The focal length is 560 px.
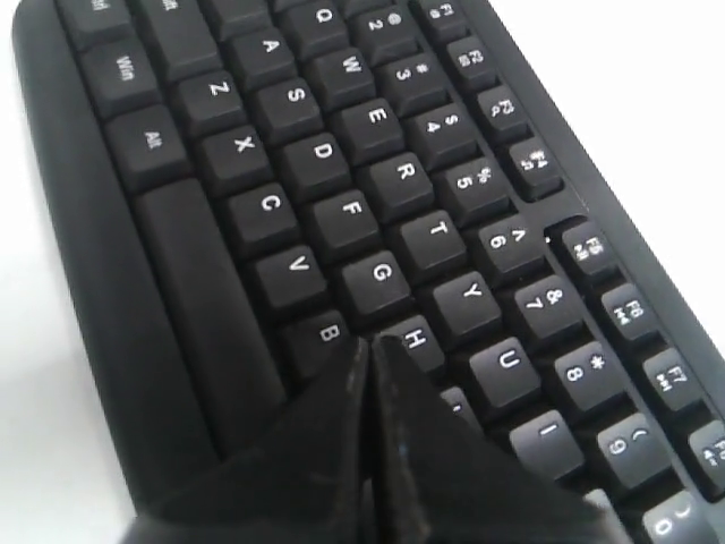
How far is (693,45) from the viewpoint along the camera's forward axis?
20.7cm

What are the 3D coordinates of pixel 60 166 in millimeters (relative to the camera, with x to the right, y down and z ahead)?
(-78, -22, 147)

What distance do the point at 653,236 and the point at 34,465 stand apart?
185 millimetres

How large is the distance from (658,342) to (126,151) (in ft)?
0.475

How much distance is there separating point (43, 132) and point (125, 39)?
3.4 centimetres

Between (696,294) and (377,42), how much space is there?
0.125m

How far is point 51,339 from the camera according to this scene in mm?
142

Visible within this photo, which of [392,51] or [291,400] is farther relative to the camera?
[392,51]

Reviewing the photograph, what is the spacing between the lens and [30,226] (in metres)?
0.151

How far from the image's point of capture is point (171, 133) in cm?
14.8

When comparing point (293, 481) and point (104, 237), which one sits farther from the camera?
point (104, 237)

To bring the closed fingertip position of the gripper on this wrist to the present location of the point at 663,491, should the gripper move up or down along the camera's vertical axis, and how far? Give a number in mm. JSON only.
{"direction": "down", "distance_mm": 21}

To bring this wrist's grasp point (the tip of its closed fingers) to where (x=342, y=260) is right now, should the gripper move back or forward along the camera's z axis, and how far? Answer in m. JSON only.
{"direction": "forward", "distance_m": 0.022}

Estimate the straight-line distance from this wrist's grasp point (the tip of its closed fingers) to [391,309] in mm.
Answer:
26

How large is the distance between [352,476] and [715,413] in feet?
0.376

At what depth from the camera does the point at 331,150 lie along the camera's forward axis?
151 millimetres

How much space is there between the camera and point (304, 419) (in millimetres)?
81

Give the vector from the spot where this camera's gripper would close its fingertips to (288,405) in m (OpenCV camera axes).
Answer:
(-0.018, 0.001, 0.006)

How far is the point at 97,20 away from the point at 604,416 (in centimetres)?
16.9

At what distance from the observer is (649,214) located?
7.19 inches

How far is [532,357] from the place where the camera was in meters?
0.139

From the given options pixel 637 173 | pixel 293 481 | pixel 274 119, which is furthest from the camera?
pixel 637 173

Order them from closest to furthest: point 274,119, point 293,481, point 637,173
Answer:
point 293,481, point 274,119, point 637,173

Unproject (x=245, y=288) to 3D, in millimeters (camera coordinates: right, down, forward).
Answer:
(-29, 9, 137)

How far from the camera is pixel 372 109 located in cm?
15.7

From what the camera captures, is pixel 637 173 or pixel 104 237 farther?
pixel 637 173

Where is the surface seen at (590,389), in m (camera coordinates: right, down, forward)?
(0.054, 0.033, 0.134)
